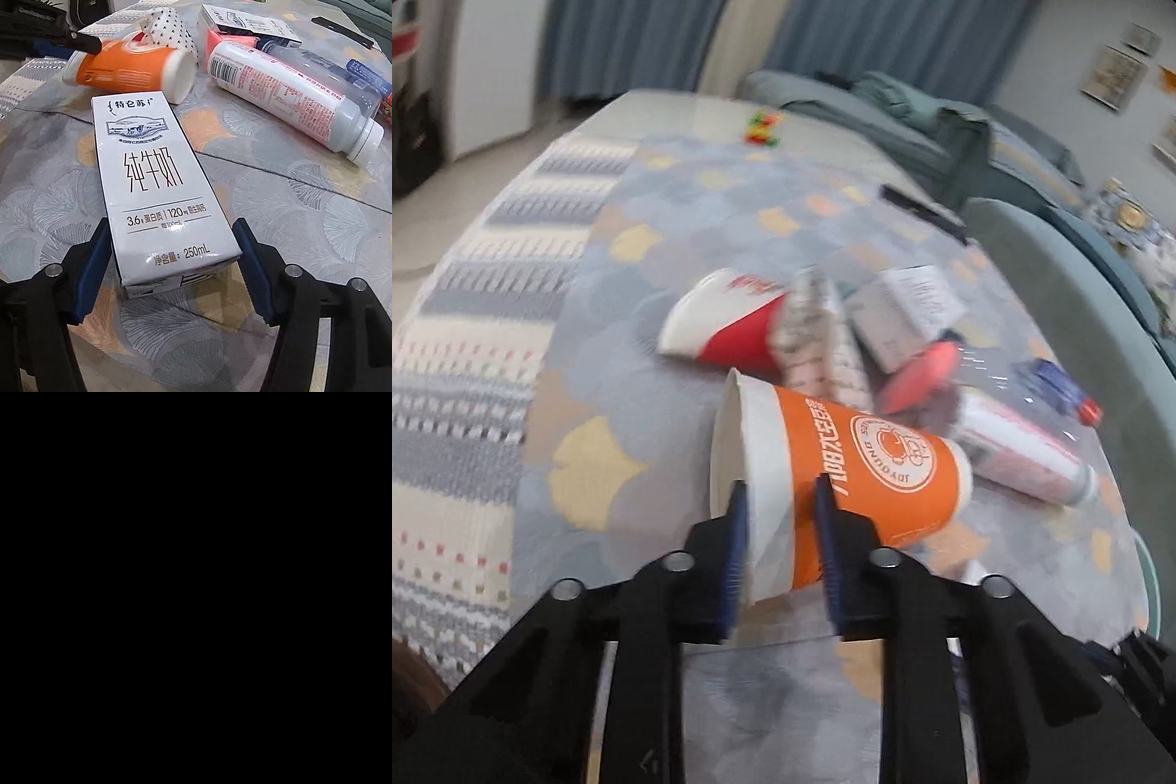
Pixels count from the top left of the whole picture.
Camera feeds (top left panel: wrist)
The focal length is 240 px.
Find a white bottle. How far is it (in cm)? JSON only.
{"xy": [292, 96], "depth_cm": 16.7}
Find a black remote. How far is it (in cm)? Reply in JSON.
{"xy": [343, 30], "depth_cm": 39.4}
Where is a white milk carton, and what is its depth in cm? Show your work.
Pixel: (156, 186)
Edges: (103, 200), (207, 178)
Size in the image = sqrt((207 - 103)^2 + (200 - 178)^2) = 106 px
True size: about 5.3 cm
Distance from the camera = focal length * true size / size in the image = 240 * 5.3 / 106 = 12.0 cm
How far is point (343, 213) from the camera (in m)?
0.138
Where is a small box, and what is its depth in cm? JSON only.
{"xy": [245, 23], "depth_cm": 25.4}
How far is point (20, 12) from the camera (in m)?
0.103
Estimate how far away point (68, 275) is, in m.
0.073
